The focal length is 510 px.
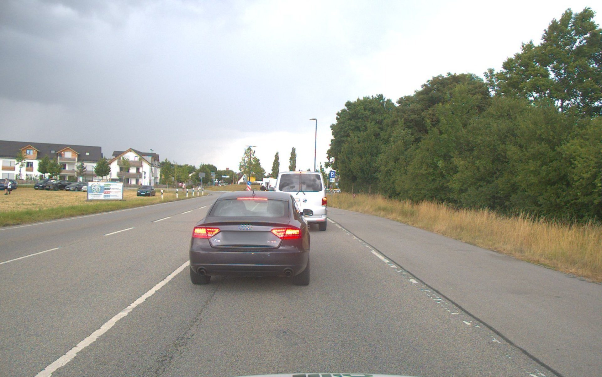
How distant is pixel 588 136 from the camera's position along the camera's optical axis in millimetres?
18258

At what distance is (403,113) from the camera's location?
51442 millimetres

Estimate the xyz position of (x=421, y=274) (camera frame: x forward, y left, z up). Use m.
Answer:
(8.96, -2.04, -1.50)

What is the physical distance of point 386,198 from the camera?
3654 centimetres

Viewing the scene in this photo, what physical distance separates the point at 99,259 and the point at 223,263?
14.5 ft

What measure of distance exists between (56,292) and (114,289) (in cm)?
77

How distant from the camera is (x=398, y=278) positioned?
8494 mm

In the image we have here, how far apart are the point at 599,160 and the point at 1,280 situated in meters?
17.3

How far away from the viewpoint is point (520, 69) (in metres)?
33.5

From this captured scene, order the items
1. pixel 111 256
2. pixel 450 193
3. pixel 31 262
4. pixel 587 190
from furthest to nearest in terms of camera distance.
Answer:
pixel 450 193
pixel 587 190
pixel 111 256
pixel 31 262

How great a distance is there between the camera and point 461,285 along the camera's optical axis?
27.0ft

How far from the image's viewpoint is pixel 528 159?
21885 millimetres

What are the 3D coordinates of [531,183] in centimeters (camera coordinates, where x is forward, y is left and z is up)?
(2212, -986, 10)

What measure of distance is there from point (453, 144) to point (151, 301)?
25803mm

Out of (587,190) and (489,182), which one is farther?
(489,182)

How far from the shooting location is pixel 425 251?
41.8 feet

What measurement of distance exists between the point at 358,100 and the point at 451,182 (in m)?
51.8

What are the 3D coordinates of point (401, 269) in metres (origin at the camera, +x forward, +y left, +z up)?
(9.49, -1.79, -1.50)

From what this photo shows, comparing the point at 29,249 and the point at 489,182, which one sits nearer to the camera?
the point at 29,249

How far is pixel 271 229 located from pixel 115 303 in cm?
221

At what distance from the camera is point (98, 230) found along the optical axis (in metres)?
16.9

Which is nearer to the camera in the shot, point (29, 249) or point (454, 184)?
point (29, 249)

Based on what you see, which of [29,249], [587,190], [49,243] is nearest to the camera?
[29,249]
